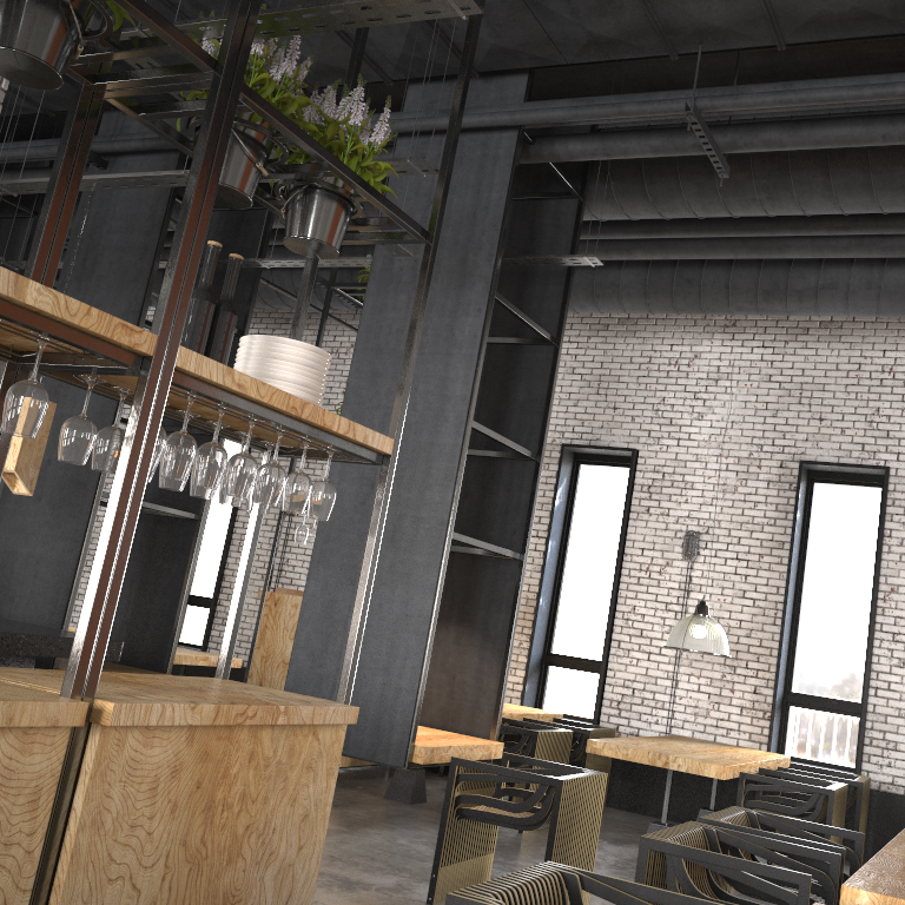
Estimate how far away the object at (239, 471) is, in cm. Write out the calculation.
Edges: (251, 425), (224, 503)
Real size ~ 30.5 cm
Size in the image = sqrt((251 - 224)**2 + (503 - 425)**2) = 83 px
Focal length ~ 1040 px
Distance from the camera = focal length * real size / size in the image = 1040 * 30.5 / 83 = 382.2 cm
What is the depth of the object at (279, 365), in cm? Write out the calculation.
Edges: (235, 362), (329, 357)
Real size ~ 35.0 cm
Size in the image = sqrt((329 - 235)**2 + (362 - 357)**2) = 94 px
Distance from the camera = focal length * real size / size in the image = 1040 * 35.0 / 94 = 387.2 cm
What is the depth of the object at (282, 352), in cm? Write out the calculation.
Edges: (235, 363), (329, 355)
Real size ~ 35.3 cm
Size in the image = sqrt((329 - 235)**2 + (363 - 355)**2) = 94 px
Distance from the camera = focal length * real size / size in the image = 1040 * 35.3 / 94 = 390.6 cm
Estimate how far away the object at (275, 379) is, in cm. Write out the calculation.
Edges: (234, 369), (327, 370)
Real size ~ 34.2 cm
Size in the image = sqrt((327 - 234)**2 + (370 - 369)**2) = 93 px
Distance from the camera = focal length * real size / size in the image = 1040 * 34.2 / 93 = 382.5 cm
